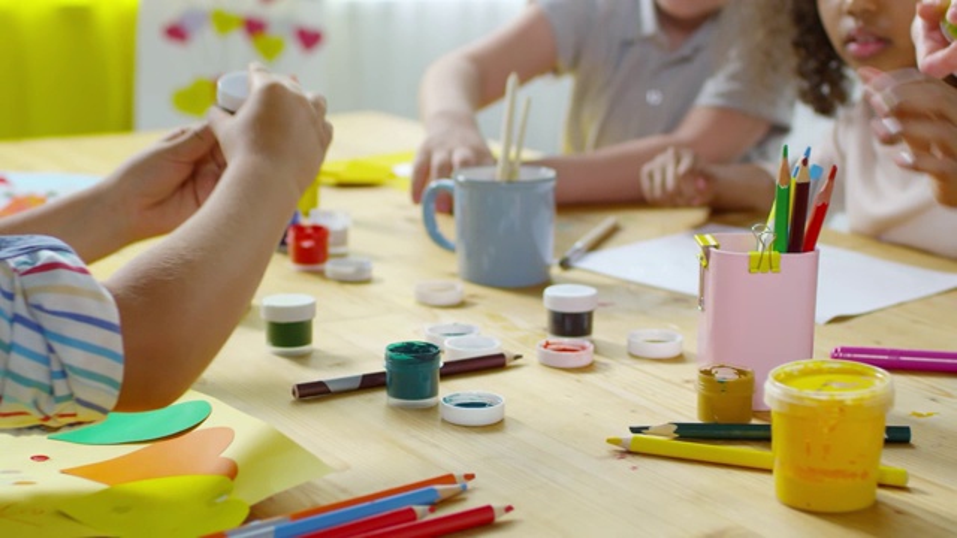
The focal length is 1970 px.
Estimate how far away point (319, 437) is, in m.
1.12
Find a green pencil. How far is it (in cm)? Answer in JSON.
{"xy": [742, 432], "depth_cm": 110.2}
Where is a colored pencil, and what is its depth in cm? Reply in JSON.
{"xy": [728, 455], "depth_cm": 107.2}
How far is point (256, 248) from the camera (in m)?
1.12
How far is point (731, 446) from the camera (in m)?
1.10
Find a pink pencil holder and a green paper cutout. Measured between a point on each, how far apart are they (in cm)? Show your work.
Pink pencil holder: at (755, 307), depth ≈ 115.4 cm
Green paper cutout: at (139, 425), depth ≈ 113.3 cm
Difference in the image plane ≈ 36.3 cm
Depth difference = 115.4 − 113.3 = 2.1 cm
Straight-line distance = √(difference in the image plane² + depth difference²) = √(36.3² + 2.1²) = 36.4 cm
